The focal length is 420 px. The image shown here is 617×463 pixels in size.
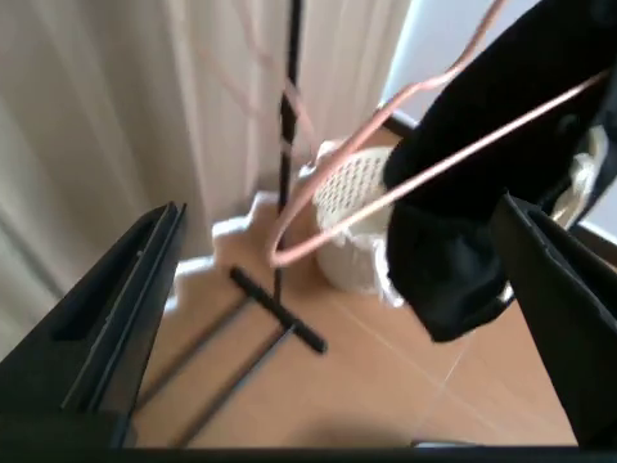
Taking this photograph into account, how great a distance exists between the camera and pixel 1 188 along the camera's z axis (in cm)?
62.5

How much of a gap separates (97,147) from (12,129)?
0.140m

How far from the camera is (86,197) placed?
76.1cm

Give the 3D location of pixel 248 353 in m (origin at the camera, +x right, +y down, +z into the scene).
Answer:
(-0.173, 0.351, 1.206)

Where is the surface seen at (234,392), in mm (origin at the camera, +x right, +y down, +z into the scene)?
(-199, 435, 1123)

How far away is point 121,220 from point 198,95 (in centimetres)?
30.2

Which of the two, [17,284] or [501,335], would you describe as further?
[501,335]

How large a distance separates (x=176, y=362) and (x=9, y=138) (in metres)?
0.779

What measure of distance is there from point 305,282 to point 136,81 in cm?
84.6

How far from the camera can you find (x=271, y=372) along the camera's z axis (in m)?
1.181

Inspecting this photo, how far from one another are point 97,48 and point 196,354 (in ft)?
2.815

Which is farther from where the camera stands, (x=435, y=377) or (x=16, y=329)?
(x=435, y=377)

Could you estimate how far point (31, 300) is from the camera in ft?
2.641

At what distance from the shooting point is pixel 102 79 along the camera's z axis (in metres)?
0.638

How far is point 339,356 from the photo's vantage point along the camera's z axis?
1.218 meters

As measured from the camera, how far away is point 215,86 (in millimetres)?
826

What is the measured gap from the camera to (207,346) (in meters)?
1.216

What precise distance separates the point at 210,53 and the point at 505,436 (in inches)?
47.48

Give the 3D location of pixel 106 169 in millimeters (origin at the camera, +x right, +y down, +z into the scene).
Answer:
(-367, -113, 752)

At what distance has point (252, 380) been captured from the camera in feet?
3.827
